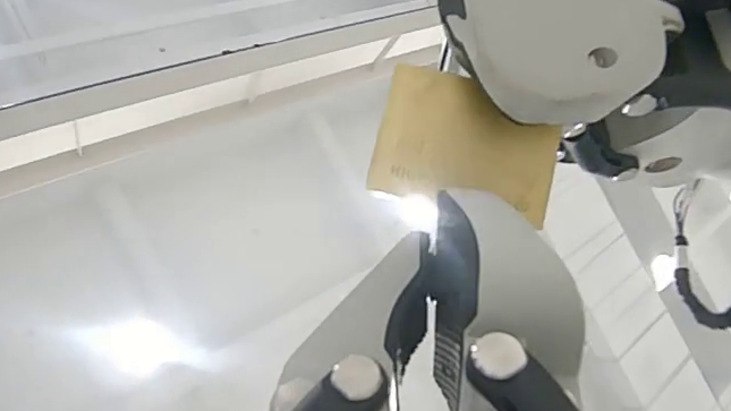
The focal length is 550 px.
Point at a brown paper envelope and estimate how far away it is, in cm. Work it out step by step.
Location: (450, 151)
Endpoints: (380, 125), (555, 163)
Apparent size = sqrt((555 - 380)**2 + (163 - 125)**2) = 179 px
Actual size ~ 4.0 cm
Distance = focal length * actual size / apparent size = 550 * 4.0 / 179 = 12.3 cm
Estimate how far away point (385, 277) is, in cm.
11.3
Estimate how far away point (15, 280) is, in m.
2.512
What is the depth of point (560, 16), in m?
0.116
